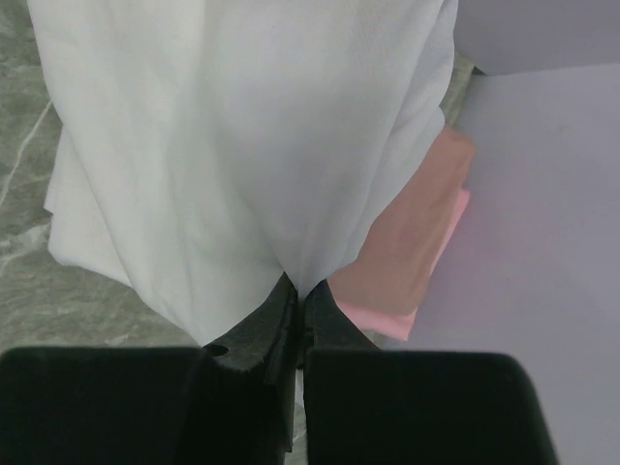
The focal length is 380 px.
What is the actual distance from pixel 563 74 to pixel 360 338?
42.8 cm

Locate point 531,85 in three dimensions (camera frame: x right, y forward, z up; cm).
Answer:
(23.2, 41.0, 15.8)

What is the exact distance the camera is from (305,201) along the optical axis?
158 millimetres

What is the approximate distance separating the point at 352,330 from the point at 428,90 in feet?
0.402

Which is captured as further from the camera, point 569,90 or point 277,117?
point 569,90

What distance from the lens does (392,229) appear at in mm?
368

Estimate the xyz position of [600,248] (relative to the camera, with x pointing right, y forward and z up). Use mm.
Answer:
(250, 334, -16)

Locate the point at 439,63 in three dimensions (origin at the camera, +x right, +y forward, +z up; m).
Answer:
(0.053, 0.166, 0.073)

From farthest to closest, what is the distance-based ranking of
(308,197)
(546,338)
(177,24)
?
1. (546,338)
2. (177,24)
3. (308,197)

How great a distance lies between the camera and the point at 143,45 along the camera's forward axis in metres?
0.190

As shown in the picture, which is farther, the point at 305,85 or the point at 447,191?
the point at 447,191

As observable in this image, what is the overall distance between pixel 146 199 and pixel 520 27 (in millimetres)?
351

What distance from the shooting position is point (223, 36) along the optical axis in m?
0.175

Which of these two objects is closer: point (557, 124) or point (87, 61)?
point (87, 61)

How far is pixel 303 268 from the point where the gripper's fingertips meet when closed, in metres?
0.011

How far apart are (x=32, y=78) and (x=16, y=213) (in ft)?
0.292

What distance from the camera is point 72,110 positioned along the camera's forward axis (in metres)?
0.202

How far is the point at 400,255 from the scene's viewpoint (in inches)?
14.97

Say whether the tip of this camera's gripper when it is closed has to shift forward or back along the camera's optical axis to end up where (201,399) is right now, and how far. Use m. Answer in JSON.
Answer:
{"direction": "back", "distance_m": 0.114}

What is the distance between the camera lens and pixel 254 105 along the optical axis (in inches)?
6.81

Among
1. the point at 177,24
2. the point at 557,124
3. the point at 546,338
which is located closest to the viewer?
the point at 177,24

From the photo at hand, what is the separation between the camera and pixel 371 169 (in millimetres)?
158

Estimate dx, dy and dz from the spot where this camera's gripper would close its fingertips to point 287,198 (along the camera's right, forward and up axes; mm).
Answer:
(-8, 14, 32)

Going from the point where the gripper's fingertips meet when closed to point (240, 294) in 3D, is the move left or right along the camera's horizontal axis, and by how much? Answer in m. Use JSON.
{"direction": "left", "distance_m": 0.031}

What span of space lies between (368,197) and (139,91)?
13.3cm

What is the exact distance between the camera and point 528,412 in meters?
0.030

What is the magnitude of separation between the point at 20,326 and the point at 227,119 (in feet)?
0.761
